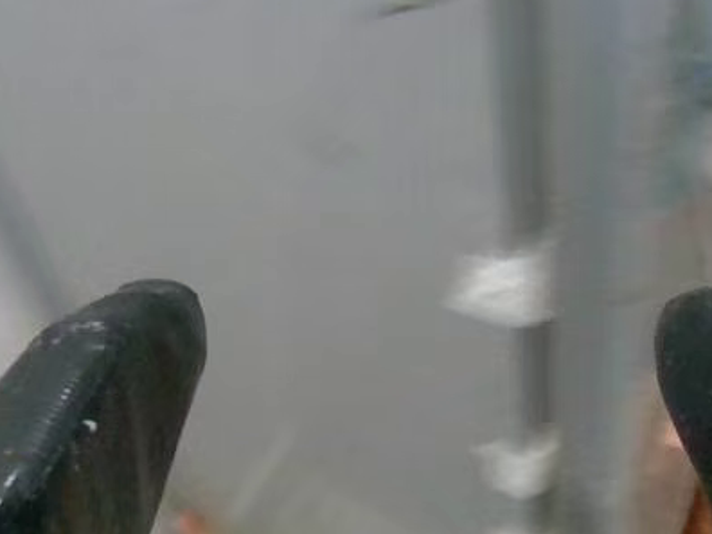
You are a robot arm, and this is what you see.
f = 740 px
- the spot at (432, 267) distance to camera (inches): 13
- viewer distance to the spot at (552, 155) (inches): 10
- the spot at (502, 164) or the spot at (603, 69) in front: spot at (603, 69)
- farther one between the spot at (687, 365) and the spot at (441, 150): spot at (441, 150)
- the spot at (495, 76) z-depth (inches): 10
- Euclidean the spot at (552, 155)–the spot at (432, 267) (inches): 3
